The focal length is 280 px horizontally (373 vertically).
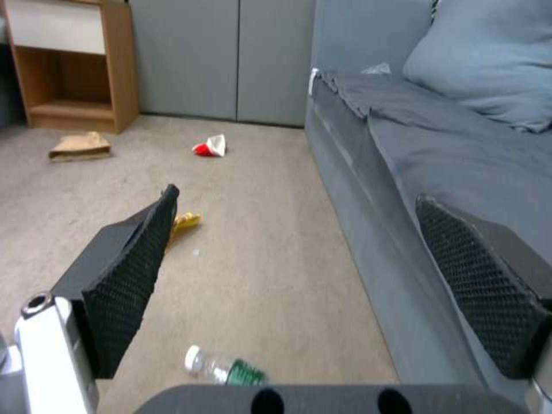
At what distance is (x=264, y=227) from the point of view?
0.838 metres

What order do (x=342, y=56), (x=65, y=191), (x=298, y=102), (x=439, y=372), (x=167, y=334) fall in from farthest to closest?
1. (x=298, y=102)
2. (x=342, y=56)
3. (x=65, y=191)
4. (x=167, y=334)
5. (x=439, y=372)

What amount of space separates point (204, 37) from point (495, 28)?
1225 mm

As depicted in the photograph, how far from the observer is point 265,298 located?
0.625 meters

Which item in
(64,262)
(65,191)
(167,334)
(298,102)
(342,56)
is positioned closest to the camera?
(167,334)

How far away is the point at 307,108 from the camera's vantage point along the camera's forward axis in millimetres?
1510

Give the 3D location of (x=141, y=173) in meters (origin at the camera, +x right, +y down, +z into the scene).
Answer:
(-0.502, -0.095, 1.024)

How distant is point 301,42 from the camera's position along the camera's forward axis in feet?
4.827

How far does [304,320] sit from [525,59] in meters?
0.783

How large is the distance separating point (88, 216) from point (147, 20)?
0.941m

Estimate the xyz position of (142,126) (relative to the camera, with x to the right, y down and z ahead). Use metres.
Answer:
(-0.678, -0.306, 1.392)

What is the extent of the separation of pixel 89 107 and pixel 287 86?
99.0cm

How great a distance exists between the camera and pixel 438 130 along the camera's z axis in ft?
1.983

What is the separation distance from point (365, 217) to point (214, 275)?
0.370 meters

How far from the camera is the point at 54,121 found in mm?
1248

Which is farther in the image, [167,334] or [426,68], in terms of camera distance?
[426,68]

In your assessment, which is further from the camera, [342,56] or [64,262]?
[342,56]

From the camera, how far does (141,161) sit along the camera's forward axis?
1105 millimetres

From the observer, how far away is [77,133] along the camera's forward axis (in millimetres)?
1234

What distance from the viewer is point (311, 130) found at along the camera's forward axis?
1.374 meters

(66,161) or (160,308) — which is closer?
(160,308)

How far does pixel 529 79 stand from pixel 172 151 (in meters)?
1.213

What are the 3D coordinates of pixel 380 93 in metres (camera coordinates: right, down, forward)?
(0.313, -0.260, 0.846)
